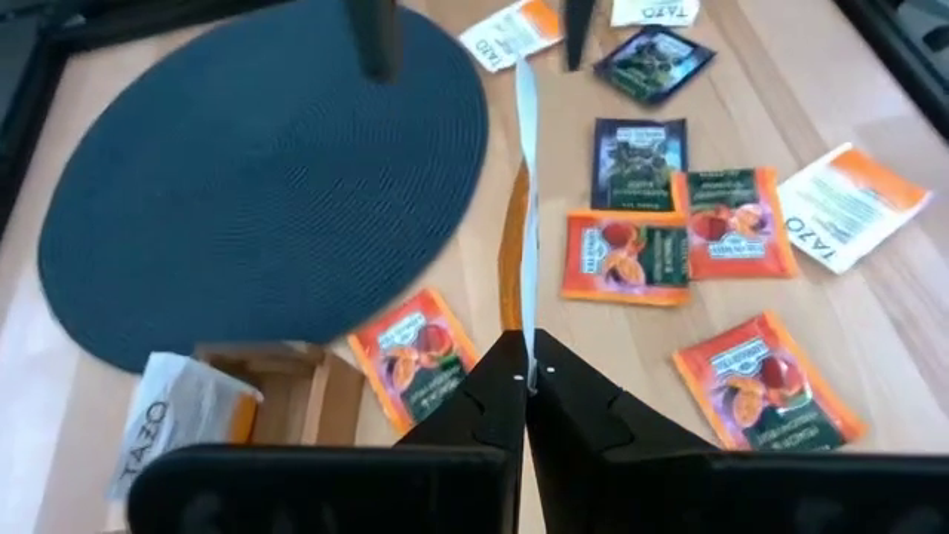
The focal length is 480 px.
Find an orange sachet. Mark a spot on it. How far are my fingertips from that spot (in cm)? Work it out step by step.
Where the fingertips would meet: pixel (523, 355), depth: about 11.0 cm
Orange sachet: pixel (773, 407), depth: about 25.2 cm
Ahead = object depth - fingertip depth = 25.2 - 11.0 = 14.2 cm
Right of the fingertips: about 14.6 cm
Down from the fingertips: about 5.3 cm
Straight-line distance = sqrt(ahead^2 + right^2 + down^2) = sqrt(14.2^2 + 14.6^2 + 5.3^2) = 21.0 cm
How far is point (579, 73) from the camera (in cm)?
38.7
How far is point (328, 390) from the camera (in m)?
0.254
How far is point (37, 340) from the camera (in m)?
0.351
